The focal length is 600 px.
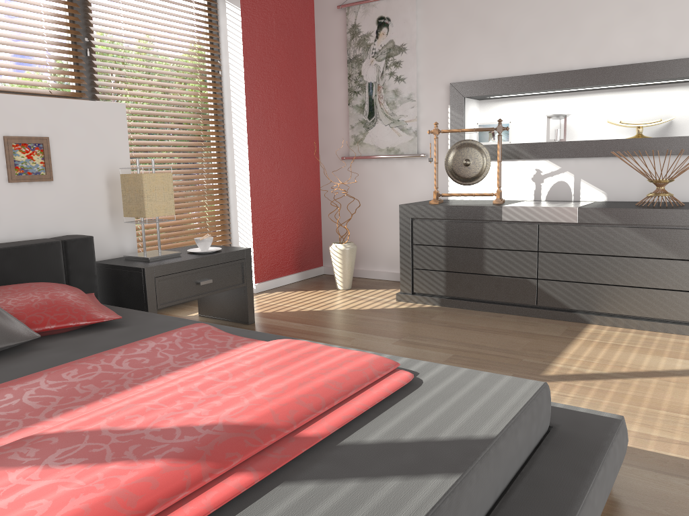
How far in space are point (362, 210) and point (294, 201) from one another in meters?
0.51

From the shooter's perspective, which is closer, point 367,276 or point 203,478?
point 203,478

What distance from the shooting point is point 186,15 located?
12.4 ft

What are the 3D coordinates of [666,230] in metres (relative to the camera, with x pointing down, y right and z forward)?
(-0.13, 1.55, 2.87)

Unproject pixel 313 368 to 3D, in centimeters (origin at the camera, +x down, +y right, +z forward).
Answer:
(28, -8, 148)

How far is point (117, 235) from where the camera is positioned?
3.07 m

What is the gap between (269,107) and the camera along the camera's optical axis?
13.5ft

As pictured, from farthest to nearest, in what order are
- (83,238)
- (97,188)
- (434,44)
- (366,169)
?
(366,169) → (434,44) → (97,188) → (83,238)

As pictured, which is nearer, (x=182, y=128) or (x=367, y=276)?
(x=182, y=128)

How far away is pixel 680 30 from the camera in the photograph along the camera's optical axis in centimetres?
319

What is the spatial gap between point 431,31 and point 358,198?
127cm

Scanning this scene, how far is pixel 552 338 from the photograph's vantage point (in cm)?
288

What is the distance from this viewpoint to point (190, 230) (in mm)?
3843

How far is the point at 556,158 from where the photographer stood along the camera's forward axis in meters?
3.65

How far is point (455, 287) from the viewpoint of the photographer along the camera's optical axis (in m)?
3.53

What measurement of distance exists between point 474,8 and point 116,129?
232cm

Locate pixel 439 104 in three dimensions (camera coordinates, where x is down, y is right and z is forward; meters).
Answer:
(-1.03, 0.64, 4.01)

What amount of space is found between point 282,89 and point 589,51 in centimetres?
201

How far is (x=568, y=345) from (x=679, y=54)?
1.75 meters

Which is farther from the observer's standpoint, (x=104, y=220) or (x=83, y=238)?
(x=104, y=220)

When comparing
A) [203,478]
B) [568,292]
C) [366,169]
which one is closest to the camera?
[203,478]

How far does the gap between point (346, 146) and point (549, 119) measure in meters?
1.46

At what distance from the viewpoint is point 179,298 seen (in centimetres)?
287
